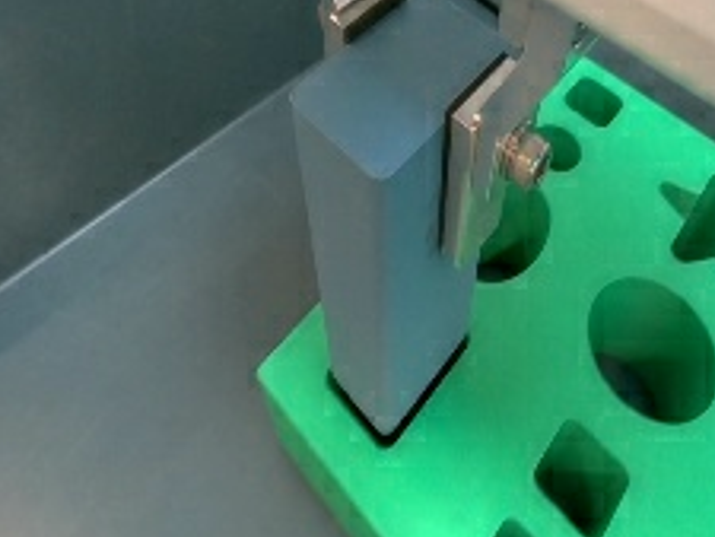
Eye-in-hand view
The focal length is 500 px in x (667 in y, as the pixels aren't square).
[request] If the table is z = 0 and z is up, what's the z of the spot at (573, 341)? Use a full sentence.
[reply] Measured up from the table, the spot at (573, 341) is at 49 millimeters.
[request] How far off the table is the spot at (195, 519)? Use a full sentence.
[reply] Relative to the table, the height of the spot at (195, 519) is 0 millimeters.
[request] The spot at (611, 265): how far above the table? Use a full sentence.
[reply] Relative to the table, the height of the spot at (611, 265) is 49 millimeters.
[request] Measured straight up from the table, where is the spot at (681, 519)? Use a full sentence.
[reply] Measured up from the table, the spot at (681, 519) is at 50 millimeters.
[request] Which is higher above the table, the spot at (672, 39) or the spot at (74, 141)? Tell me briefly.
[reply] The one that's higher is the spot at (672, 39).
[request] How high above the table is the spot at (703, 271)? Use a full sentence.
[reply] Relative to the table, the height of the spot at (703, 271) is 50 millimeters.
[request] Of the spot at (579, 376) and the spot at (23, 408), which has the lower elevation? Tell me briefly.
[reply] The one that's lower is the spot at (23, 408).
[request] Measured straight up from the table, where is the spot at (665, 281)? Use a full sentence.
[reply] Relative to the table, the height of the spot at (665, 281) is 50 millimeters.
